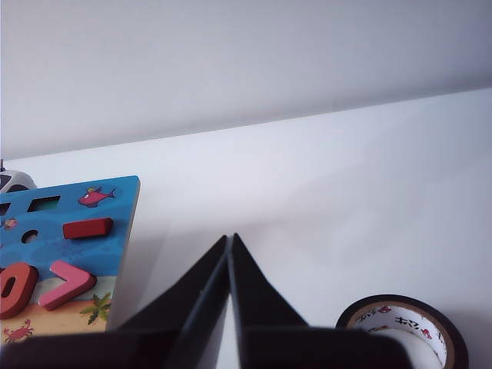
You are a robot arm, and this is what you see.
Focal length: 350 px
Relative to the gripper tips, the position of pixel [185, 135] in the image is higher.
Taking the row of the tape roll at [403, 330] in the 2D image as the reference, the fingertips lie above it.
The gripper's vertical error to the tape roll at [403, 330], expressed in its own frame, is 8 centimetres down.
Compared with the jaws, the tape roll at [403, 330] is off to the right.
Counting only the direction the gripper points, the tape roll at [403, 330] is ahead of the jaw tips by 3 centimetres.
